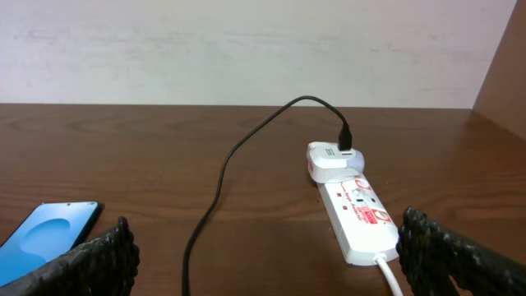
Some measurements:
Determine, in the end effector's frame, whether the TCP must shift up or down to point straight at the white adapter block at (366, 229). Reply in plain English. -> To aim directly at the white adapter block at (366, 229), the end effector must shift, in its own frame, down.
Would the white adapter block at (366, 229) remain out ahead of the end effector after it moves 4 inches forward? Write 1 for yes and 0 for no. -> 1
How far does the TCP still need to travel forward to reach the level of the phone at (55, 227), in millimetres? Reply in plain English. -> Along where the gripper points, the separation between its tips and the phone at (55, 227) is 157 millimetres.
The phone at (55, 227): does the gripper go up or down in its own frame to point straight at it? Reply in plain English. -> For pointing at the phone at (55, 227), the required vertical shift in gripper coordinates is down.
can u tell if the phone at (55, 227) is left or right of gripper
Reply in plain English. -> For alignment with the phone at (55, 227), the direction of travel is left.
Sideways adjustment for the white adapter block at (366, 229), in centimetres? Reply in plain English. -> The left/right gap between the gripper fingers and the white adapter block at (366, 229) measures 11.1 centimetres right.
